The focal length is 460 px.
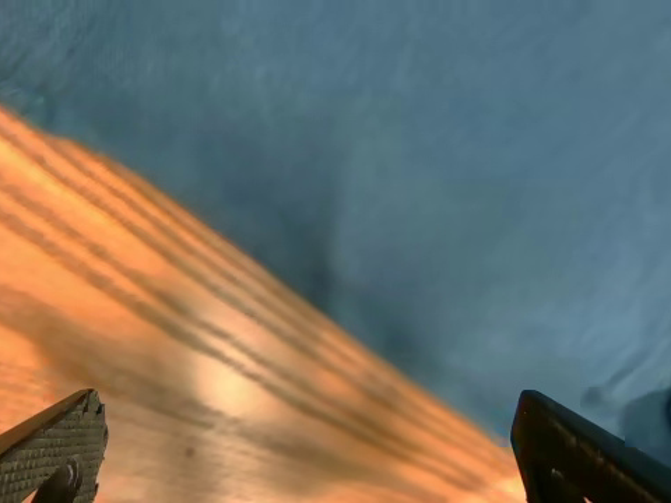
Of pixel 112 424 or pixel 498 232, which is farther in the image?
pixel 498 232

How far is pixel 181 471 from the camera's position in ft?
0.633

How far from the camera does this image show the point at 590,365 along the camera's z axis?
0.292 meters

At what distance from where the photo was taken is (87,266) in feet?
0.448

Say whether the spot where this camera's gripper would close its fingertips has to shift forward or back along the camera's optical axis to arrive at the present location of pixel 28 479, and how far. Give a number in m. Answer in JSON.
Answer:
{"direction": "back", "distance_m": 0.026}

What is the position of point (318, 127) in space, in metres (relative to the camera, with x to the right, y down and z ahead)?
(-0.006, -0.040, 0.147)

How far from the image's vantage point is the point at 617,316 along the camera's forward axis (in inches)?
10.86

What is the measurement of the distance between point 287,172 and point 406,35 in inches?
2.26

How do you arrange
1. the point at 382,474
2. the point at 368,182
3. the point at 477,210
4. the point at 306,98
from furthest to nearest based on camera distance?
the point at 382,474
the point at 477,210
the point at 368,182
the point at 306,98

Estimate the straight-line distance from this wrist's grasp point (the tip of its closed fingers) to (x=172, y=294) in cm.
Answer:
7.9

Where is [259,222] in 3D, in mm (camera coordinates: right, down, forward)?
(-26, -10, 154)

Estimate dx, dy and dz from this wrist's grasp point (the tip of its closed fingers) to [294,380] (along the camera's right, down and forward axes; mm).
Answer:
(-12, 22, 100)

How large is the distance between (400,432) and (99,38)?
222 millimetres

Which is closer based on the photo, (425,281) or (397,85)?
(397,85)

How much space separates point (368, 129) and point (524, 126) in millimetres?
69

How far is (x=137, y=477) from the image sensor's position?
18.4 cm

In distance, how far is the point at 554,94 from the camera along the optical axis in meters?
0.180

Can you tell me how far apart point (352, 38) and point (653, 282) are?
241mm

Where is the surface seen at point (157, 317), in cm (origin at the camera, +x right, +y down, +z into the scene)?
(-6.2, 2.3, 15.5)

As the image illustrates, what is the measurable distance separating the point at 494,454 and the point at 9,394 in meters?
0.274

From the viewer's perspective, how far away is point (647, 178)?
0.227 meters

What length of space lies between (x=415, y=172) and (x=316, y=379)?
0.098 metres

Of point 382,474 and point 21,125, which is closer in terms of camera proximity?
point 21,125

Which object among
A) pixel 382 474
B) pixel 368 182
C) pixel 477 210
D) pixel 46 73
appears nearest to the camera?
pixel 46 73

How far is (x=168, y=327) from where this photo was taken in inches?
6.22

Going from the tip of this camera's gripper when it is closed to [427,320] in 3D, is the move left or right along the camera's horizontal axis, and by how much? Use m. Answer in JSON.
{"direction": "right", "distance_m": 0.048}

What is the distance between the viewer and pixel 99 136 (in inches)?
4.80
